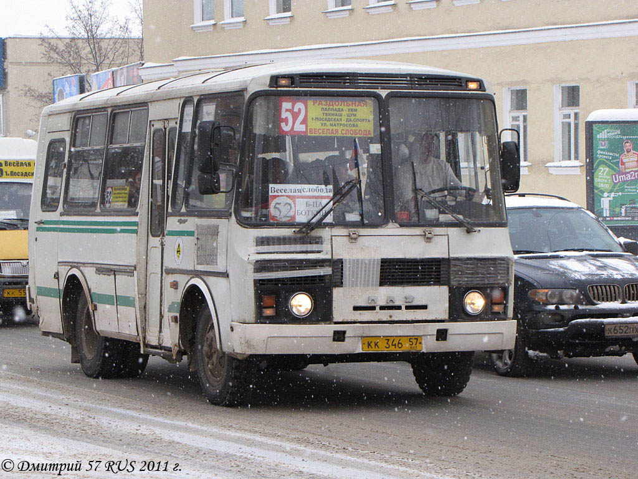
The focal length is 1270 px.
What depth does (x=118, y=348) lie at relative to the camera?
12.6 m

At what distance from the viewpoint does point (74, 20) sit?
57.0 metres

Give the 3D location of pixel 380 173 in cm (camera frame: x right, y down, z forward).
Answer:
(49, -53, 1005)

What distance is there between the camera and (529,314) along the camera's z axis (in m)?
12.5

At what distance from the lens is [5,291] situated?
62.6 ft

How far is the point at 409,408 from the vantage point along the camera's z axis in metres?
10.4

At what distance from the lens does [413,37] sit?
31547mm

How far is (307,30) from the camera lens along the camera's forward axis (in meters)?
34.0

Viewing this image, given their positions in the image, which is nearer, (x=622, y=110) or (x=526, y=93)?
(x=622, y=110)

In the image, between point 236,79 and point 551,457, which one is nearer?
point 551,457

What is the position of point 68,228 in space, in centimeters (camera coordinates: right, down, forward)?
(-258, -11, 1309)

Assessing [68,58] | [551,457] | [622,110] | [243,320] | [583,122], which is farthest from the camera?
[68,58]

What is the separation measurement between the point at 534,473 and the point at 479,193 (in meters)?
3.37

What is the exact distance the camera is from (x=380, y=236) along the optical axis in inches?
392

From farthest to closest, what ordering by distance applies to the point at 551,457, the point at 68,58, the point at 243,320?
1. the point at 68,58
2. the point at 243,320
3. the point at 551,457

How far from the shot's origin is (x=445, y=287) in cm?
1009

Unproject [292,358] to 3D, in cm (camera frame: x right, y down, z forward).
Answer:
(-21, 96, 1022)

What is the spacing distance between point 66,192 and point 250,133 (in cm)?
403

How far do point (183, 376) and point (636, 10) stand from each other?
18.1 metres

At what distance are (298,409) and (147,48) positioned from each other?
29.1 meters

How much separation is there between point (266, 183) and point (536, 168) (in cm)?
2073

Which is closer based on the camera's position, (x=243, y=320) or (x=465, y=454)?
(x=465, y=454)

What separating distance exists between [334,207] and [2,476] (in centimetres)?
360
